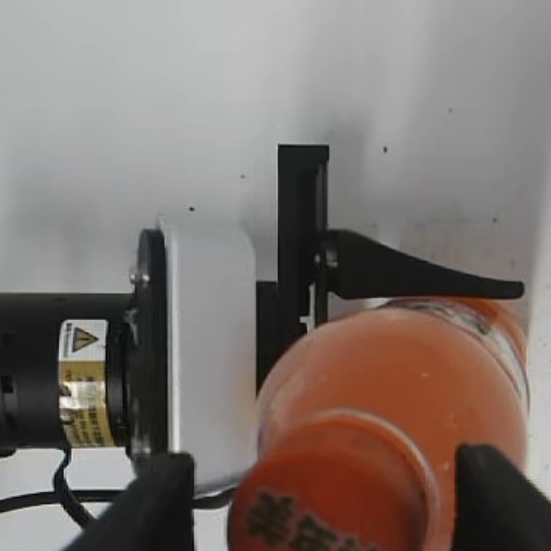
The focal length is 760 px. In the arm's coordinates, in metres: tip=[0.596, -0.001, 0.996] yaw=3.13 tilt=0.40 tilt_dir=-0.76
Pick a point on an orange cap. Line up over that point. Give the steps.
Orange cap: pixel (326, 516)
Going straight down, the gripper lands at: (325, 504)
Gap right in the image: about 0.004 m
Gap up in the image: about 0.003 m
Image right, in the arm's axes = (cos(yaw), sin(yaw)) = (cos(3.13), sin(3.13)) = (-1.000, 0.012)
Image up, in the arm's axes = (-sin(yaw), cos(yaw)) = (-0.012, -1.000)
Move = gap right * image right + gap up * image up = 0.004 * (-1.000, 0.012) + 0.003 * (-0.012, -1.000) = (-0.004, -0.003) m
New position = tip + move = (0.596, -0.001) + (-0.004, -0.003) = (0.592, -0.004) m
Length of the move = sqrt((-0.004)^2 + (-0.003)^2) = 0.005 m
Already lined up (within 0.02 m)? 0.005 < 0.02, so yes
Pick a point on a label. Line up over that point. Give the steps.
Label: pixel (83, 350)
Going straight down, the gripper lands at: (325, 504)
Gap right in the image: about -0.111 m
Gap up in the image: about 0.005 m
Image right, in the arm's axes = (cos(yaw), sin(yaw)) = (cos(3.13), sin(3.13)) = (-1.000, 0.012)
Image up, in the arm's axes = (-sin(yaw), cos(yaw)) = (-0.012, -1.000)
Move = gap right * image right + gap up * image up = -0.111 * (-1.000, 0.012) + 0.005 * (-0.012, -1.000) = (0.111, -0.006) m
New position = tip + move = (0.596, -0.001) + (0.111, -0.006) = (0.707, -0.007) m
Length of the move = sqrt(0.111^2 + (-0.006)^2) = 0.111 m
Already lined up (within 0.02 m)? 0.111 >= 0.02, so no
